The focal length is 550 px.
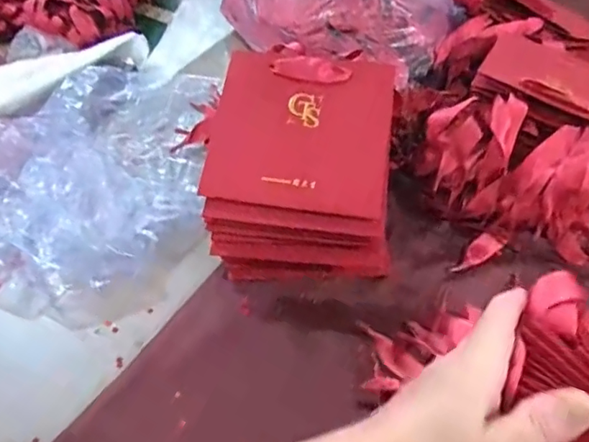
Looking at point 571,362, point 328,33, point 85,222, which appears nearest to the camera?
point 571,362

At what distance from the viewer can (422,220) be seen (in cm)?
51.0

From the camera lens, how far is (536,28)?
0.599 metres

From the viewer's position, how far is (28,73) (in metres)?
0.772

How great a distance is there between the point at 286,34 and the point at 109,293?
11.93 inches

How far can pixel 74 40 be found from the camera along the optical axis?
98.9cm

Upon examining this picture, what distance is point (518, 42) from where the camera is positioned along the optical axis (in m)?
0.557

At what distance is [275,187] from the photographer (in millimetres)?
423

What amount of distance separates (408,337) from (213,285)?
16.3 cm

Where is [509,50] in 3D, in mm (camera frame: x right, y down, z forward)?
(210, -166, 535)

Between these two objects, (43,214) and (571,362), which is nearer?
(571,362)

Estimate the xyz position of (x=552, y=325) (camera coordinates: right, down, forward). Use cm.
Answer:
(14.1, 5.7, 29.7)

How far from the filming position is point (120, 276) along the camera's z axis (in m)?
0.458

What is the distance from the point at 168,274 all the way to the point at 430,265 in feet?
0.746

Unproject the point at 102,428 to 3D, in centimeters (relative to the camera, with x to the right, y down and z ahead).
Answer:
(-13.4, 14.5, 38.9)

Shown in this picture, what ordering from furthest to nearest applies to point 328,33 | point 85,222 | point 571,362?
point 328,33 > point 85,222 > point 571,362

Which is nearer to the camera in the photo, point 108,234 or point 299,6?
point 108,234

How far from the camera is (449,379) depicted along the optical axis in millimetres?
271

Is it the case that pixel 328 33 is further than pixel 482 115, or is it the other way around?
pixel 328 33

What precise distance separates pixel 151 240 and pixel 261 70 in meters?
0.170

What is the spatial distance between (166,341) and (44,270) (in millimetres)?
121

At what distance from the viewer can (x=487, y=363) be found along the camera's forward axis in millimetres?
274

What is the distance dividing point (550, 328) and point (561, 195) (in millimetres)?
195
